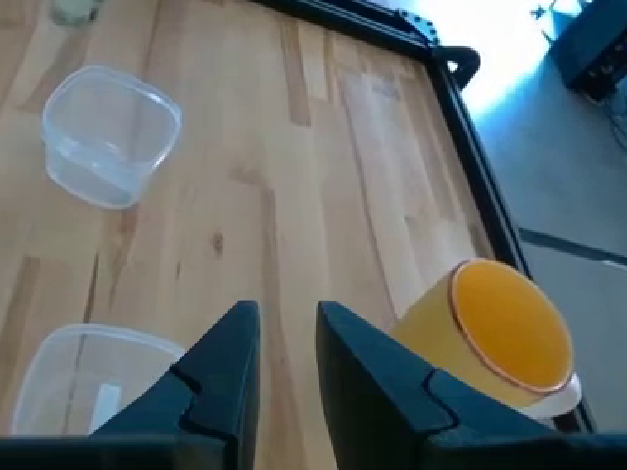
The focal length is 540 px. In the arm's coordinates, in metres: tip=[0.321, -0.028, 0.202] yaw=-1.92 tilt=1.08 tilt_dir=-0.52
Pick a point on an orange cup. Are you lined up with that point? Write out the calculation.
Orange cup: at (485, 326)
Where the gripper would land if lowered straight down: below the picture
Gap right in the picture ~ 0.188 m
Gap up in the picture ~ 0.116 m
Picture right, in the arm's axes = (cos(yaw), sin(yaw)) = (cos(-1.92), sin(-1.92)) = (-0.342, -0.940)
Picture up, in the arm's axes = (-sin(yaw), cos(yaw)) = (0.940, -0.342)
Move = gap right * picture right + gap up * picture up = 0.188 * (-0.342, -0.940) + 0.116 * (0.940, -0.342) = (0.045, -0.216) m
New position = tip + move = (0.321, -0.028) + (0.045, -0.216) = (0.366, -0.244) m
Distance to move = sqrt(0.045**2 + (-0.216)**2) = 0.221 m
Lined up (within 0.02 m)? 0.221 >= 0.02, so no
